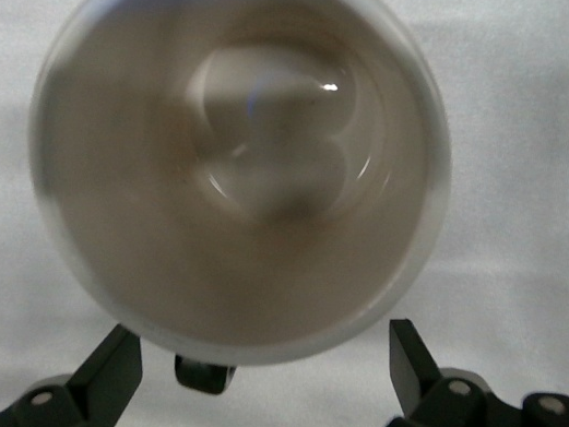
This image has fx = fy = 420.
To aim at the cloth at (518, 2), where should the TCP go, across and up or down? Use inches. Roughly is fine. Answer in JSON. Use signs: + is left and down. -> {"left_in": -4, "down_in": -5}
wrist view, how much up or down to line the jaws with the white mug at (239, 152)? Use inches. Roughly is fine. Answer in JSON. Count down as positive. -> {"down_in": -3}
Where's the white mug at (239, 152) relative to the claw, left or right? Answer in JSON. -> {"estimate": "left"}
